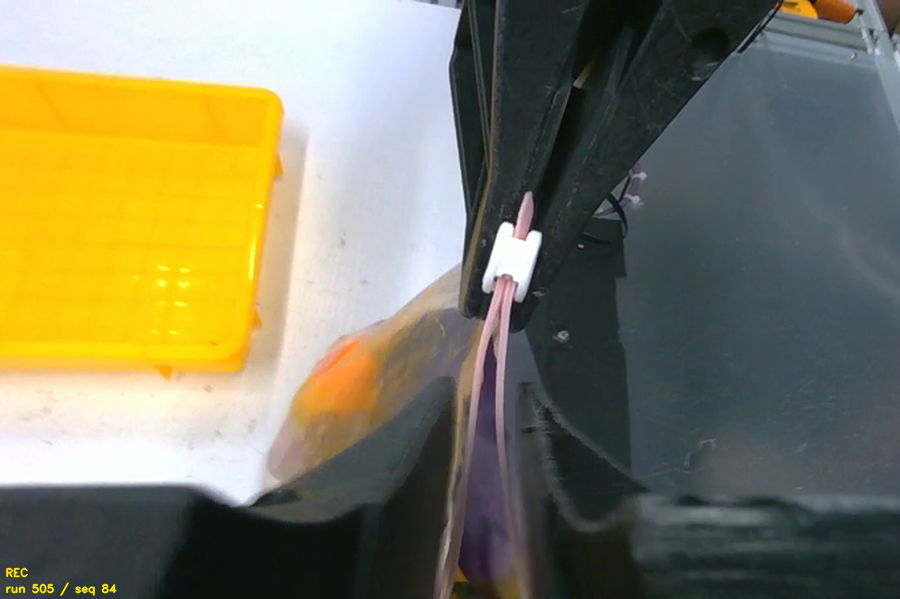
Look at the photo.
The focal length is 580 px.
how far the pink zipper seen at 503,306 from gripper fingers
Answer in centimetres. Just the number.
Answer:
3.0
